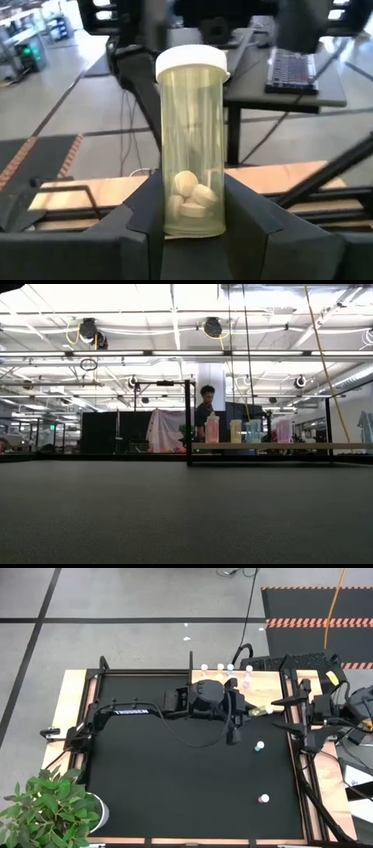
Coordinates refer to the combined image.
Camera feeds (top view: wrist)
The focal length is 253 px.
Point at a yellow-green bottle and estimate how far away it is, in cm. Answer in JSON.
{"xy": [191, 152], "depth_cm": 8.2}
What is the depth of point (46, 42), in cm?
481.7
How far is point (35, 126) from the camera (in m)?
2.721
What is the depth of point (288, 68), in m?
0.884
